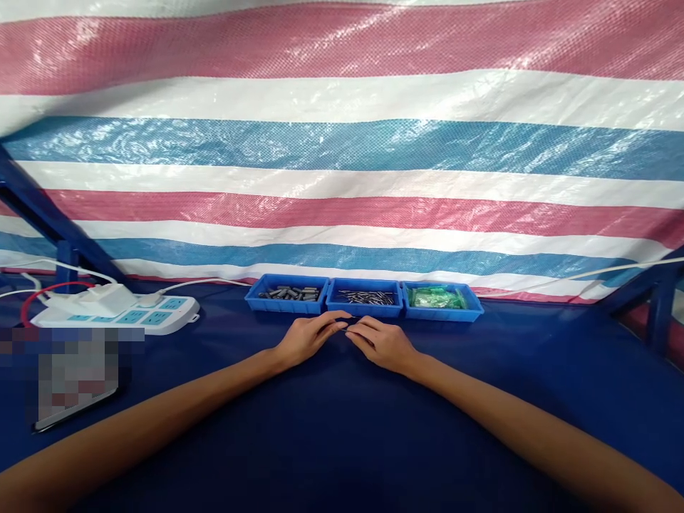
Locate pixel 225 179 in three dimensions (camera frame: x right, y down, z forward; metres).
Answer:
(-0.185, -0.164, 0.376)

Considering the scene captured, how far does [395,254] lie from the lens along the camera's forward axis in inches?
17.19

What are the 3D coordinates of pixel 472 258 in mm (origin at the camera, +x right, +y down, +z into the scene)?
(265, 5, 428)

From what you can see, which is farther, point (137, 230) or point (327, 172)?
point (137, 230)

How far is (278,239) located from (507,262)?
46.1 cm

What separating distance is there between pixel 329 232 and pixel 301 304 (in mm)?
191

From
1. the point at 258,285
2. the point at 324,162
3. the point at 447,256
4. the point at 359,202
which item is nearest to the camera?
the point at 324,162

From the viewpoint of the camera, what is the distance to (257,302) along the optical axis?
0.45m

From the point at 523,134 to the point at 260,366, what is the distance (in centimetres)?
53.7

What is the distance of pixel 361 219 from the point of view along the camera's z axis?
15.47 inches

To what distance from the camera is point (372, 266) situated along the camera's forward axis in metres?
0.46

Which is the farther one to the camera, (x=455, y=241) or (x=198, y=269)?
(x=198, y=269)

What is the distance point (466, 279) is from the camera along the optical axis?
47.1 centimetres

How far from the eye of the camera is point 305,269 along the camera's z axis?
0.50 meters

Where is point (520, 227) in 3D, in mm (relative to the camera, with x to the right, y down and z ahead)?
(316, -67, 366)

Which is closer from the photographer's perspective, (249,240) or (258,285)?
(249,240)

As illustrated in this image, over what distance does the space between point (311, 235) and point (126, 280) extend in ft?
1.70

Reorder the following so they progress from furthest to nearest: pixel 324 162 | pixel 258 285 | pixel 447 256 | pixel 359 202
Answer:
pixel 258 285, pixel 447 256, pixel 359 202, pixel 324 162

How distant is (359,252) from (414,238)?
0.12 metres

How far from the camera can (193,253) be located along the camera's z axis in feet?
1.57

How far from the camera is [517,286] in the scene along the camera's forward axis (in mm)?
473

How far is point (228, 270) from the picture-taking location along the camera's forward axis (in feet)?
1.69

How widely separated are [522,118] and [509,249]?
0.27 metres
